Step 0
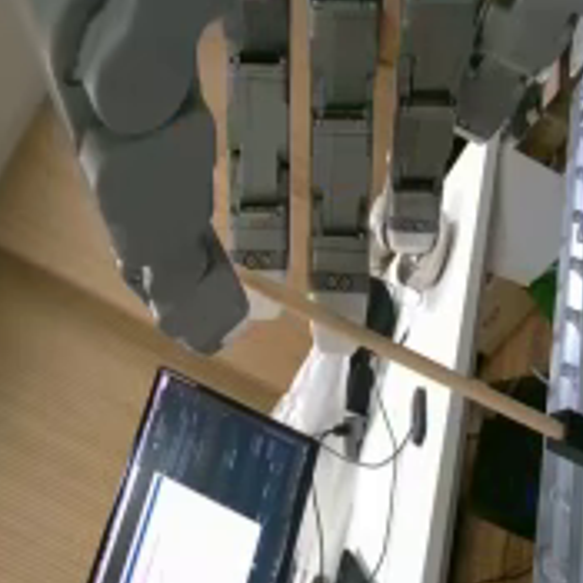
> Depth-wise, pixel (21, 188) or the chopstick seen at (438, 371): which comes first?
The chopstick seen at (438, 371).
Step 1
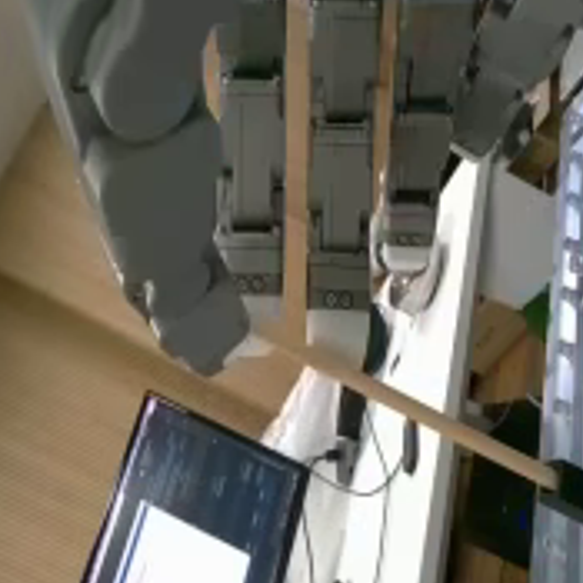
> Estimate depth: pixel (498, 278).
63 cm.
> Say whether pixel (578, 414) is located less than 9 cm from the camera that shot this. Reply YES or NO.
NO.
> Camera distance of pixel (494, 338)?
185 cm.
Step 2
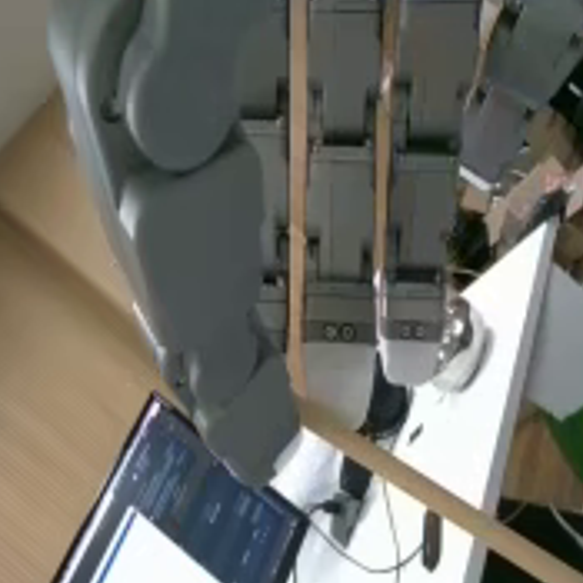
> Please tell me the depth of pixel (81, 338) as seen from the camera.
245 cm.
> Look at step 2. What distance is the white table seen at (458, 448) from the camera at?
60 cm.
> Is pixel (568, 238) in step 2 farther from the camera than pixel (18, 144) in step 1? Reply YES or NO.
NO.
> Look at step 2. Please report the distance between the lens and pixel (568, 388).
61 cm.
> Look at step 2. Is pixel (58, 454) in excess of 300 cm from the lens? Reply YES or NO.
NO.
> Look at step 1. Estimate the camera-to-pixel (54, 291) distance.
246 cm.
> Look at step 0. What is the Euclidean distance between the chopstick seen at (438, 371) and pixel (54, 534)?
260 cm.
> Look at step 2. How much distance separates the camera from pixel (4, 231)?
253 cm.
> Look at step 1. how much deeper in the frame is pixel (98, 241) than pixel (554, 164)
72 cm.
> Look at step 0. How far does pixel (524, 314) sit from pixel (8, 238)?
257 cm.
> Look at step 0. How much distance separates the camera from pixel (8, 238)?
251 cm.
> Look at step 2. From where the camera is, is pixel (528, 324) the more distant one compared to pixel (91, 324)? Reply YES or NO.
NO.
